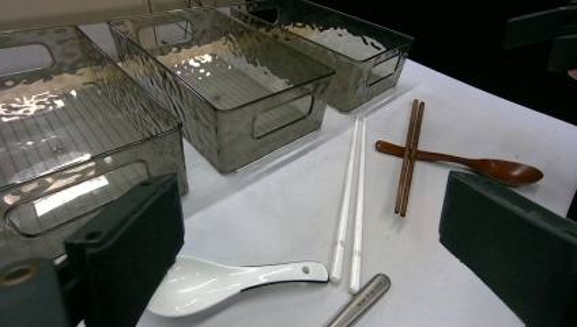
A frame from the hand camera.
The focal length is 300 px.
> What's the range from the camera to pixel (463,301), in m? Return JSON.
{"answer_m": 0.227}
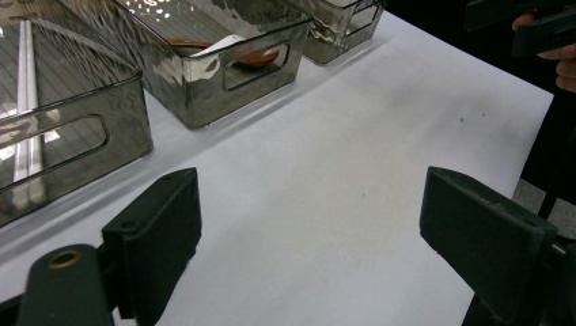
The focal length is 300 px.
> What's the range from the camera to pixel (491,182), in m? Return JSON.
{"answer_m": 0.310}
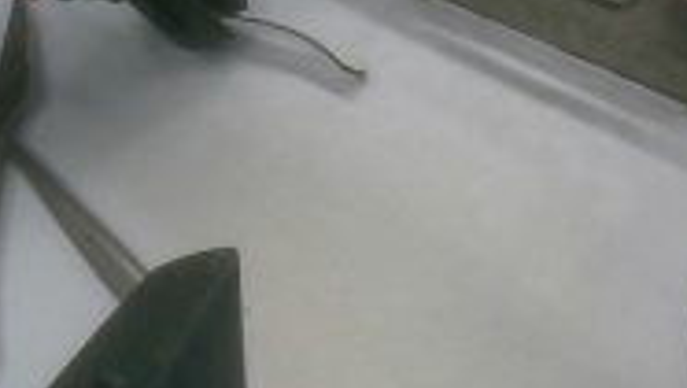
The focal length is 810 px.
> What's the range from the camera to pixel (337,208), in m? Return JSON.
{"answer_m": 0.281}
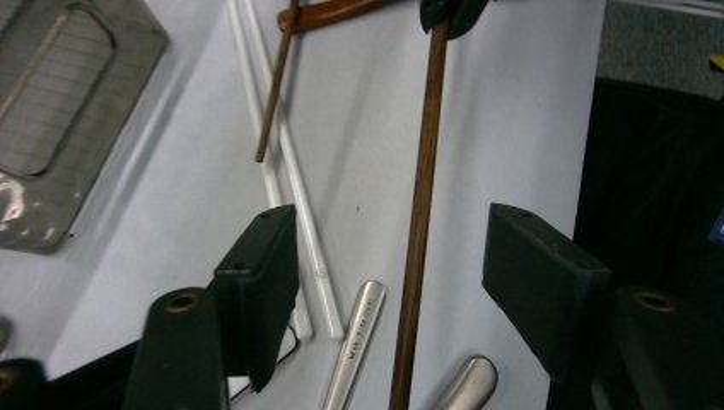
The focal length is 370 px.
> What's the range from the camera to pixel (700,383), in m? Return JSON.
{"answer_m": 0.048}
